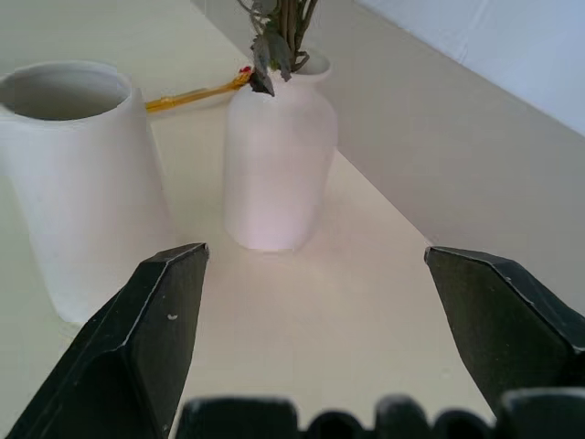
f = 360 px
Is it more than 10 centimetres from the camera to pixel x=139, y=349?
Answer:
no
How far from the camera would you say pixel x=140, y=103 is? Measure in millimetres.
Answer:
162
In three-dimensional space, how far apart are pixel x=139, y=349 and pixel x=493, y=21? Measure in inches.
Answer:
27.8
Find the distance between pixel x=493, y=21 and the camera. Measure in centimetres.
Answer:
57.0
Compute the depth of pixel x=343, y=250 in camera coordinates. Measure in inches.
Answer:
12.2
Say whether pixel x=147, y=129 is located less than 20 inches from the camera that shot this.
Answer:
yes
